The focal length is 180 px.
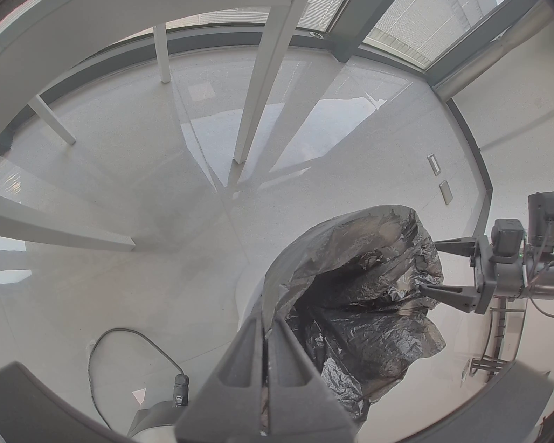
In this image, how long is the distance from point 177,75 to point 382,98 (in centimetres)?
92.3

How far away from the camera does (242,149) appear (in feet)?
1.219

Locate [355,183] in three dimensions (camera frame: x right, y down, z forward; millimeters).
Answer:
(250, -119, 552)

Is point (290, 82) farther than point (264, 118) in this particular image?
Yes

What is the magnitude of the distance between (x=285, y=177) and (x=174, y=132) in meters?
0.316

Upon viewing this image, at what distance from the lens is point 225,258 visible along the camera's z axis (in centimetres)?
38.6

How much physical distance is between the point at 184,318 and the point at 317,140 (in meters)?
0.598

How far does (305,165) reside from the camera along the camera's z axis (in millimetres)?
500

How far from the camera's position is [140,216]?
1.102 feet

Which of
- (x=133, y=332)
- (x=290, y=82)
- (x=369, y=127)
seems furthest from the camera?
(x=369, y=127)

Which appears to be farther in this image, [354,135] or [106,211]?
[354,135]

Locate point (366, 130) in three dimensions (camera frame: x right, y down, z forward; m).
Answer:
(0.355, -0.351, 0.630)

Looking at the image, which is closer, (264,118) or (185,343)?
(185,343)

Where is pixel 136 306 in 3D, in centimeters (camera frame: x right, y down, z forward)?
(-29.9, 18.6, 30.0)

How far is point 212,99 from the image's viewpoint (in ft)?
1.456

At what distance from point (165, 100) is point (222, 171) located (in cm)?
28.8

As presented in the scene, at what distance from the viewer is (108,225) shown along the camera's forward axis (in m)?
0.305

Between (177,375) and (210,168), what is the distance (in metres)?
0.446

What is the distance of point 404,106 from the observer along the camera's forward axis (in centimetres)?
82.7

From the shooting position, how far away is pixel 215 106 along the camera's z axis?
442 mm

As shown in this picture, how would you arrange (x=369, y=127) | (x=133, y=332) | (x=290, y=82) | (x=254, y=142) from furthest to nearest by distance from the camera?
(x=369, y=127) → (x=290, y=82) → (x=254, y=142) → (x=133, y=332)

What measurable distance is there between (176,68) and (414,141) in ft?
3.585

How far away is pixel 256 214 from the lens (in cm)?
42.8
